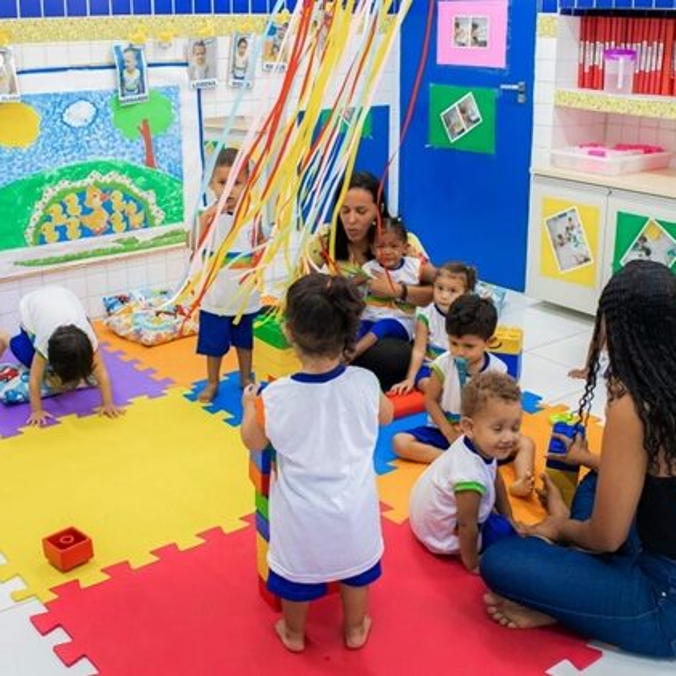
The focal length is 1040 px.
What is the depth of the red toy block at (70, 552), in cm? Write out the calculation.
Endpoints: (46, 559), (91, 538)
Actual size ≈ 14.8 cm
Size in the image = √((91 - 46)² + (559 - 538)²) = 50 px
Distance = focal length · actual size / size in the image = 1040 · 14.8 / 50 = 307.8 cm
